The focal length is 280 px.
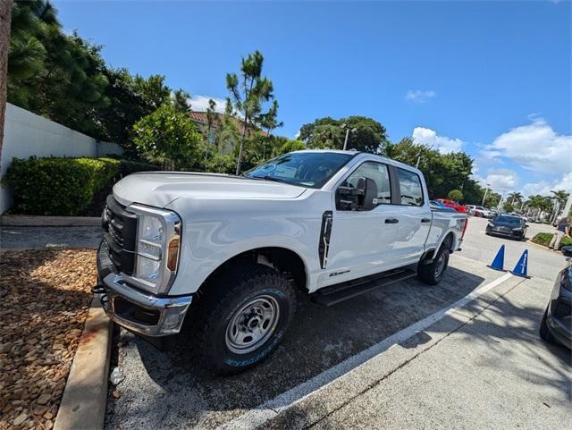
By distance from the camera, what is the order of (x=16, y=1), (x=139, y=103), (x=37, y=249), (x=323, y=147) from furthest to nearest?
(x=323, y=147)
(x=139, y=103)
(x=16, y=1)
(x=37, y=249)

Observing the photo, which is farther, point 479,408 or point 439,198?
point 439,198

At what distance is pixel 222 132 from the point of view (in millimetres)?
23250

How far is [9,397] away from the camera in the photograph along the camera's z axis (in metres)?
1.73

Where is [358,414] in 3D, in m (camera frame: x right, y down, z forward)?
(0.56, 1.54, 2.13)

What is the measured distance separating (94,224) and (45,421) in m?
5.15

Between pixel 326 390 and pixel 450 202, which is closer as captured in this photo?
pixel 326 390

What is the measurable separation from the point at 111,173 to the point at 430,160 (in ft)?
165

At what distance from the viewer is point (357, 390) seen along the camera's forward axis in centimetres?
238

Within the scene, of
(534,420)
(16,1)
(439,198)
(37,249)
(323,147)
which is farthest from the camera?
(439,198)

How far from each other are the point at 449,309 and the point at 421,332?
3.95 feet

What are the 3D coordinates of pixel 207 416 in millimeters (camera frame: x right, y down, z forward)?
(-551, 1417, 1944)

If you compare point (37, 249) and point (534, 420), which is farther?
point (37, 249)

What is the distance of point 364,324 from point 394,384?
3.27 ft

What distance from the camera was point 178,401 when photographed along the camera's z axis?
2.02 meters

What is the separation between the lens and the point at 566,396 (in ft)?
8.80

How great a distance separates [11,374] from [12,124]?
553 centimetres

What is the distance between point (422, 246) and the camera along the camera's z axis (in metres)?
4.45

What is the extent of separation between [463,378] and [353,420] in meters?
1.42

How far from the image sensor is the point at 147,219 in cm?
181

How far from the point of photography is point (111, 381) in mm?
2125

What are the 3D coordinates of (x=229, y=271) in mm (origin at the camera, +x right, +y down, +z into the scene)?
(-448, 444, 2178)

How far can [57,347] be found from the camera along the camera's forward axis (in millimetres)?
2225
